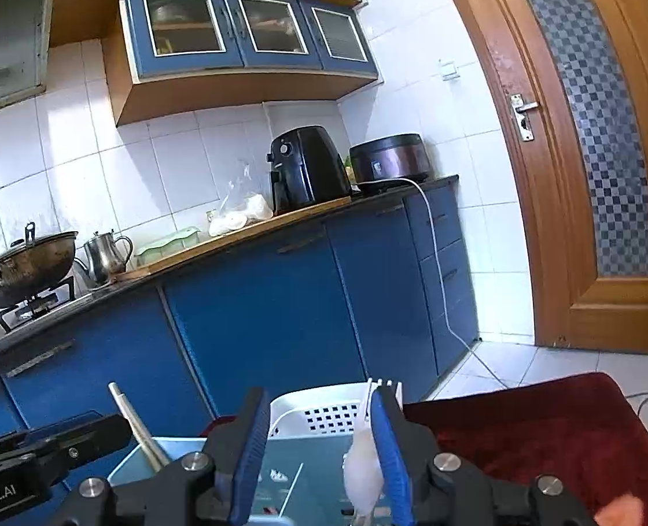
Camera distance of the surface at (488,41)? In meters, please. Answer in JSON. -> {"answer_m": 1.072}
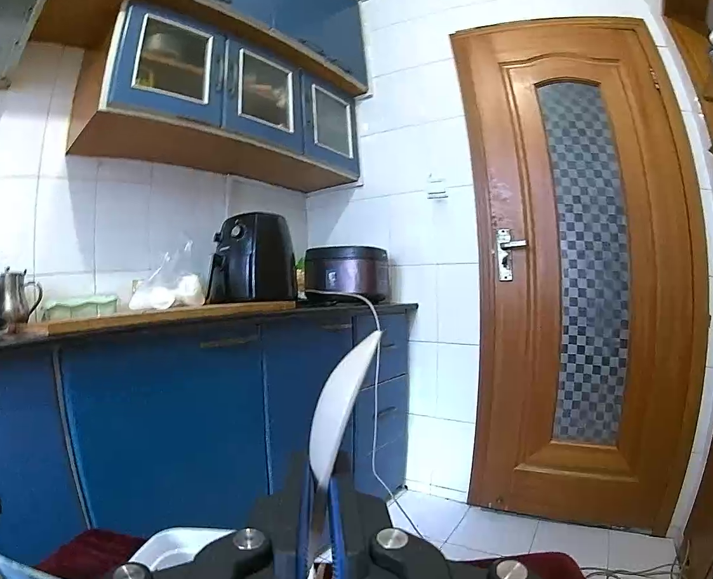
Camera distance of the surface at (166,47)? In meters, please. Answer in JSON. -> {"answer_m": 0.876}
